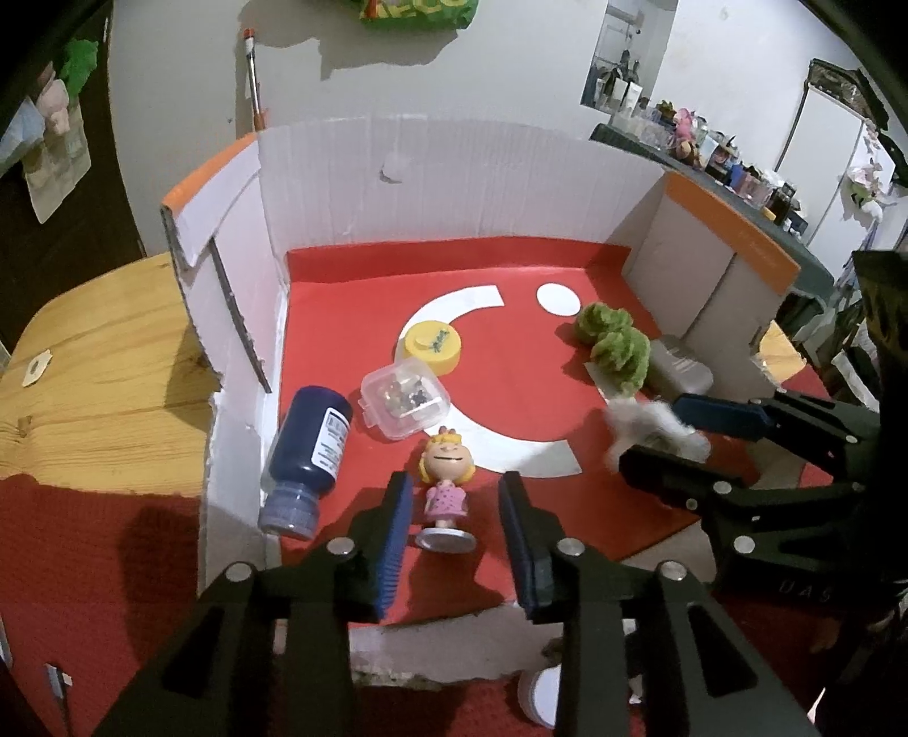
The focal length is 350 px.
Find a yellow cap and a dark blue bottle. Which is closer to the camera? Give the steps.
Yellow cap: pixel (429, 346), depth ≈ 17.3 cm
Dark blue bottle: pixel (310, 454), depth ≈ 11.6 cm
Depths: 11.6 < 17.3
Closer: dark blue bottle
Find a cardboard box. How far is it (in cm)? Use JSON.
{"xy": [454, 170], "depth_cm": 17.8}
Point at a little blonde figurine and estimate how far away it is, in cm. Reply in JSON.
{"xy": [446, 488], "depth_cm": 12.7}
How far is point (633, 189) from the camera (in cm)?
20.0
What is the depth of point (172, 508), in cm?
11.6
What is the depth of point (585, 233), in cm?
22.8
